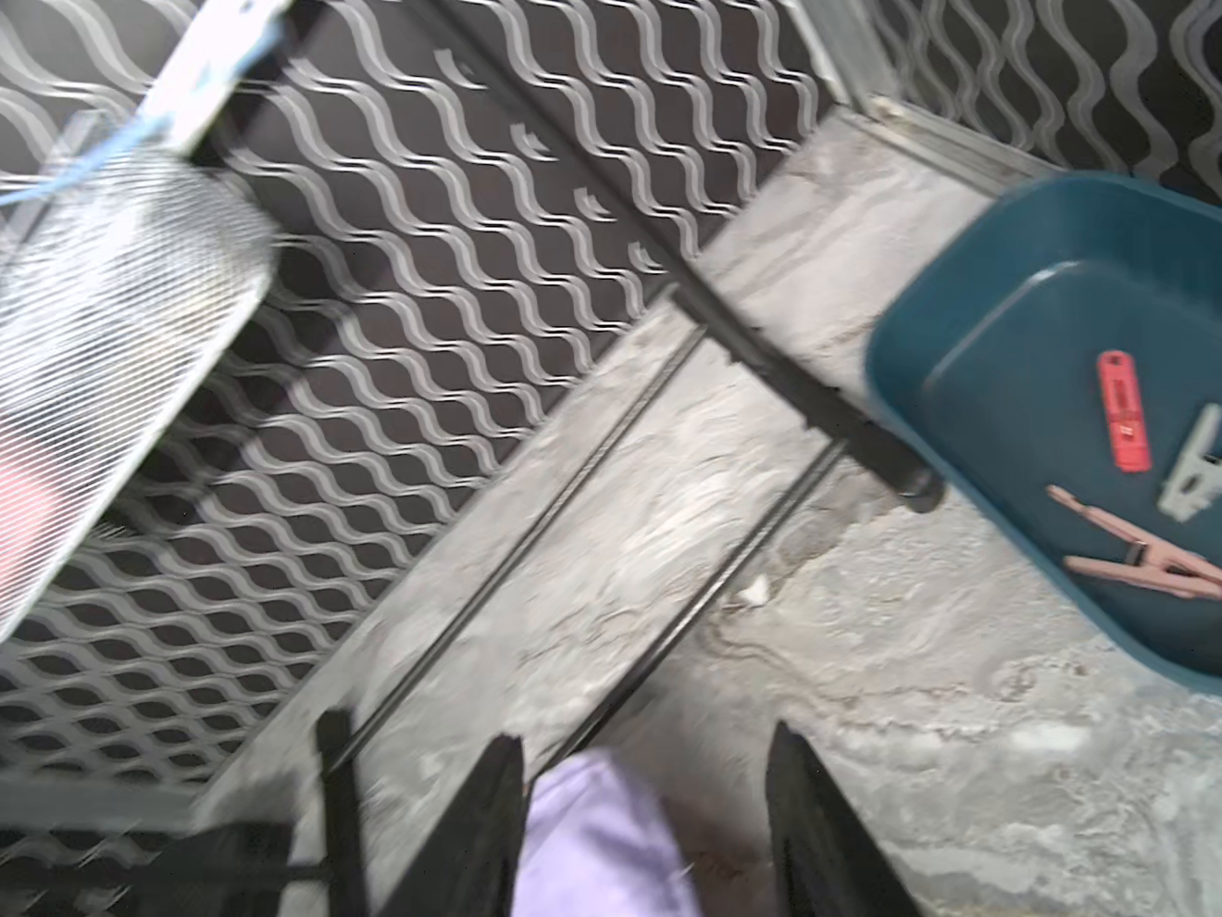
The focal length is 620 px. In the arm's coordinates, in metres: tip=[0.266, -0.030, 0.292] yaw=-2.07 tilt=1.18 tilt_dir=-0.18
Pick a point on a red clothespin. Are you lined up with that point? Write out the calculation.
Red clothespin: at (1118, 381)
Going straight down, the gripper lands at: (1041, 851)
Error right in the image ≈ 0.102 m
Error up in the image ≈ 0.197 m
Image right, in the arm's axes = (cos(yaw), sin(yaw)) = (cos(-2.07), sin(-2.07)) = (-0.479, -0.878)
Image up, in the arm's axes = (-sin(yaw), cos(yaw)) = (0.878, -0.479)
Move = error right × image right + error up × image up = 0.102 × (-0.479, -0.878) + 0.197 × (0.878, -0.479) = (0.124, -0.184) m
Target = tip + move = (0.266, -0.030) + (0.124, -0.184) = (0.390, -0.214) m
Length of the move = √(0.124² + (-0.184)²) = 0.222 m
Lined up (within 0.02 m)? 0.222 ≥ 0.02, so no
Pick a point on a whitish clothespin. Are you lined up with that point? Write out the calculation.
Whitish clothespin: at (1199, 478)
Going straight down, the gripper lands at: (1041, 851)
Error right in the image ≈ 0.114 m
Error up in the image ≈ 0.138 m
Image right, in the arm's axes = (cos(yaw), sin(yaw)) = (cos(-2.07), sin(-2.07)) = (-0.479, -0.878)
Image up, in the arm's axes = (-sin(yaw), cos(yaw)) = (0.878, -0.479)
Move = error right × image right + error up × image up = 0.114 × (-0.479, -0.878) + 0.138 × (0.878, -0.479) = (0.067, -0.166) m
Target = tip + move = (0.266, -0.030) + (0.067, -0.166) = (0.333, -0.196) m
Length of the move = √(0.067² + (-0.166)²) = 0.179 m
Lined up (within 0.02 m)? 0.179 ≥ 0.02, so no
